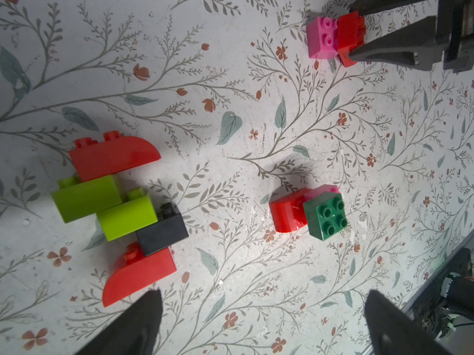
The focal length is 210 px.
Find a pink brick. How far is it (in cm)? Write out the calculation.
Location: (322, 27)
Opposite edges: (307, 38), (336, 37)
Span in pixels = √((336 − 307)² + (38 − 37)²) = 29 px
Physical span ≈ 3.1 cm
Depth = focal length × physical span / span in pixels = 210 × 3.1 / 29 = 22.4 cm
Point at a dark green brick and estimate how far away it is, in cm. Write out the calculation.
Location: (324, 208)
Opposite edges: (307, 220), (344, 211)
Span in pixels = √((344 − 307)² + (220 − 211)²) = 38 px
Physical span ≈ 3.5 cm
Depth = focal length × physical span / span in pixels = 210 × 3.5 / 38 = 19.3 cm
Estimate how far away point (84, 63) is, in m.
0.149
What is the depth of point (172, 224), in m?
0.153
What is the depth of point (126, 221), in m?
0.140
